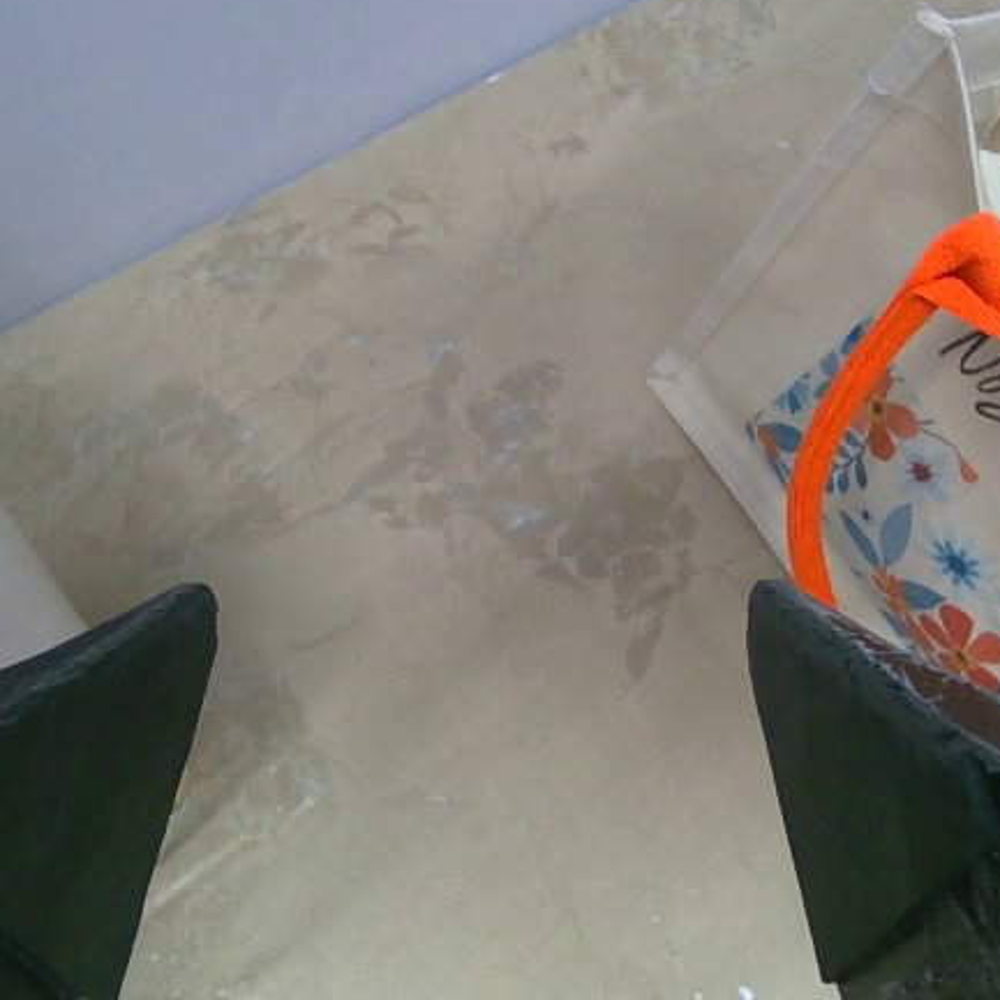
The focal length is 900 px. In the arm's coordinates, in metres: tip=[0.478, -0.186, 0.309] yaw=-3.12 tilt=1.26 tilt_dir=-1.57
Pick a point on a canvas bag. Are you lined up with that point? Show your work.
Canvas bag: at (982, 550)
Spot straight below the gripper: (461, 770)
Gap right in the picture ≈ 0.187 m
Gap up in the picture ≈ 0.065 m
Picture right, in the arm's axes = (cos(yaw), sin(yaw)) = (cos(-3.12), sin(-3.12)) = (-1.000, -0.022)
Picture up, in the arm's axes = (-sin(yaw), cos(yaw)) = (0.022, -1.000)
Move = gap right × picture right + gap up × picture up = 0.187 × (-1.000, -0.022) + 0.065 × (0.022, -1.000) = (-0.186, -0.069) m
Goal = tip + move = (0.478, -0.186) + (-0.186, -0.069) = (0.292, -0.255) m
Distance to move = √((-0.186)² + (-0.069)²) = 0.198 m
Lined up (within 0.02 m)? 0.198 ≥ 0.02, so no
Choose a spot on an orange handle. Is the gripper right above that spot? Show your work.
Orange handle: at (971, 273)
Spot straight below the gripper: (461, 770)
Gap right in the picture ≈ 0.134 m
Gap up in the picture ≈ 0.109 m
Picture right, in the arm's axes = (cos(yaw), sin(yaw)) = (cos(-3.12), sin(-3.12)) = (-1.000, -0.022)
Picture up, in the arm's axes = (-sin(yaw), cos(yaw)) = (0.022, -1.000)
Move = gap right × picture right + gap up × picture up = 0.134 × (-1.000, -0.022) + 0.109 × (0.022, -1.000) = (-0.132, -0.112) m
Goal = tip + move = (0.478, -0.186) + (-0.132, -0.112) = (0.346, -0.298) m
Distance to move = √((-0.132)² + (-0.112)²) = 0.173 m
Lined up (within 0.02 m)? 0.173 ≥ 0.02, so no
